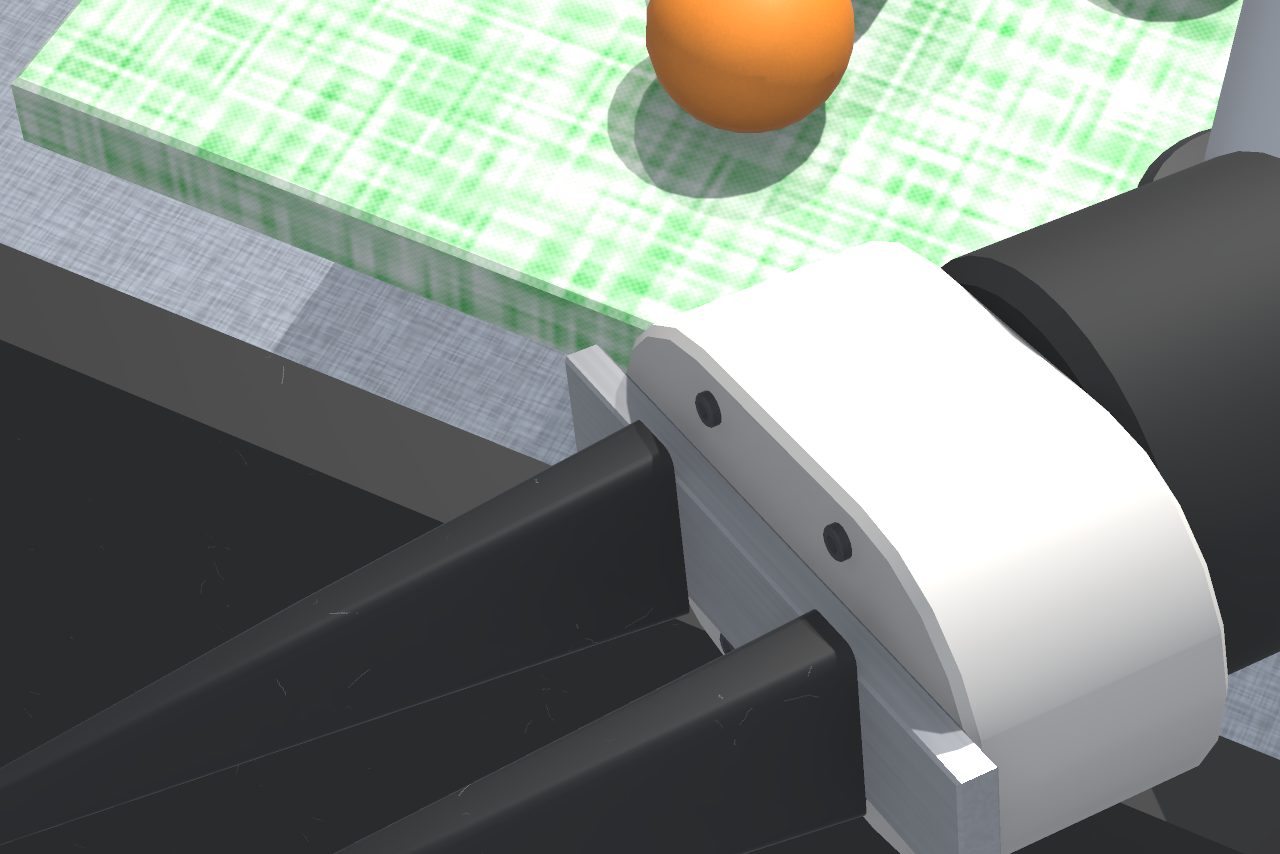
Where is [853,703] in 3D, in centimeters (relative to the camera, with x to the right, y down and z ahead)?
(2.7, 3.5, 37.5)

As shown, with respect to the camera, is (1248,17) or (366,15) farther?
(366,15)

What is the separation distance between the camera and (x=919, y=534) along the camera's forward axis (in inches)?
14.49

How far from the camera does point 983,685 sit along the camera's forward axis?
0.363 metres

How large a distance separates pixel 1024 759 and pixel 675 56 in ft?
1.750

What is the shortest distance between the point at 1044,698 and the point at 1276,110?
44.8 centimetres

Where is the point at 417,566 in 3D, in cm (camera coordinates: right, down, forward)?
(-3.0, 1.9, 39.8)

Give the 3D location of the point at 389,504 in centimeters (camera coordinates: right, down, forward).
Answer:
(-4.6, 1.4, 54.6)

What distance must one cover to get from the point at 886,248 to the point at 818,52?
18.29 inches

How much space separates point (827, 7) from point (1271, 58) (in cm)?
15.2

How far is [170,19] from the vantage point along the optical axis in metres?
0.937

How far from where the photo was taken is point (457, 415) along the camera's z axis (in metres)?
1.970

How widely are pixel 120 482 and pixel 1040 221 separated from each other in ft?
1.258

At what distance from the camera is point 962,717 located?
1.193 feet

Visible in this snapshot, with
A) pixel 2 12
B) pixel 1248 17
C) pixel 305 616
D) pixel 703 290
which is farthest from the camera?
pixel 2 12

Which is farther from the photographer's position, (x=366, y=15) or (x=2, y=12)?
(x=2, y=12)

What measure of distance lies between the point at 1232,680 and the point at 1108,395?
1511 millimetres

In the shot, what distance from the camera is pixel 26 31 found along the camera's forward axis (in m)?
2.169

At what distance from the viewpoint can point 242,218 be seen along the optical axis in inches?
36.26

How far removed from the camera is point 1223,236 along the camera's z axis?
0.401m

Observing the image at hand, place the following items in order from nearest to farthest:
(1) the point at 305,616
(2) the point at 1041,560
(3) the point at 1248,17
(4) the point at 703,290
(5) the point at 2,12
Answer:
(2) the point at 1041,560, (1) the point at 305,616, (3) the point at 1248,17, (4) the point at 703,290, (5) the point at 2,12

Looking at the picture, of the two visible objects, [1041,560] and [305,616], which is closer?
[1041,560]

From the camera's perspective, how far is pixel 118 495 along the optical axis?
0.592 m
